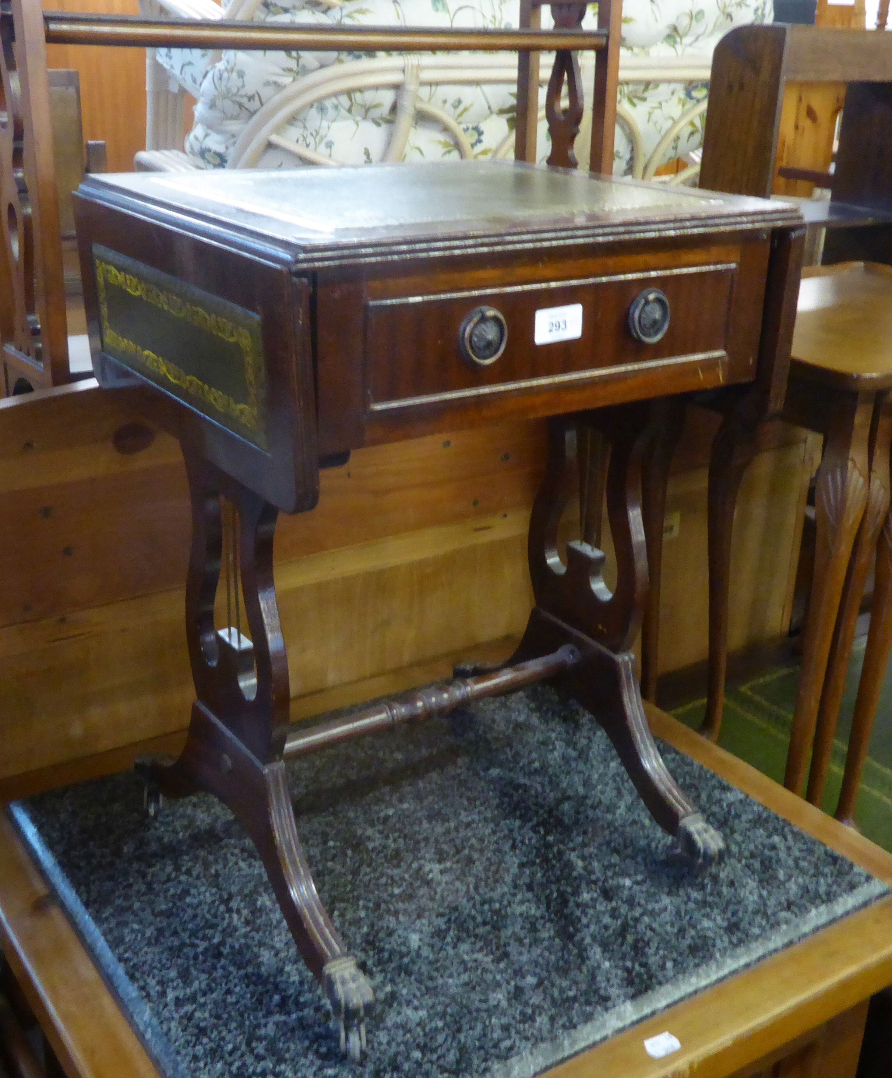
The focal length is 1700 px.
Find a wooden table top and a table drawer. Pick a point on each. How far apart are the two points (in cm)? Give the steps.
Wooden table top: pixel (431, 205), depth: about 126.5 cm
Table drawer: pixel (595, 323), depth: about 125.7 cm
Offset across the image: about 15.0 cm
Depth offset = 126.5 - 125.7 = 0.8 cm
Straight-line distance = sqrt(offset across the image^2 + depth offset^2) = sqrt(15.0^2 + 0.8^2) = 15.0 cm
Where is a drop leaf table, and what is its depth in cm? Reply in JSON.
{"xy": [399, 362], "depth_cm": 118.3}
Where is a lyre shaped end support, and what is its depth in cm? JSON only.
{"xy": [229, 649], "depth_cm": 137.4}
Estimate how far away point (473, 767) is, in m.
1.656
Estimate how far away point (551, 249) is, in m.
1.212
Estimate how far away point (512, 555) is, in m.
1.853
